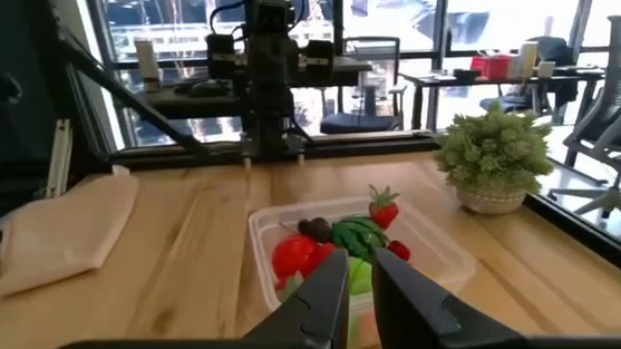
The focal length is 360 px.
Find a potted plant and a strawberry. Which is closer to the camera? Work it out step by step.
Potted plant: pixel (491, 155), depth ≈ 47.7 cm
Strawberry: pixel (381, 207), depth ≈ 40.3 cm
Compare the depths: 40.3 < 47.7
Closer: strawberry
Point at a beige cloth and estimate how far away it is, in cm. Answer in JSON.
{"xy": [61, 232], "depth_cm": 49.8}
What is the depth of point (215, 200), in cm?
62.6
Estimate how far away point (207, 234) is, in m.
0.51
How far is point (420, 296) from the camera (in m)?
0.07
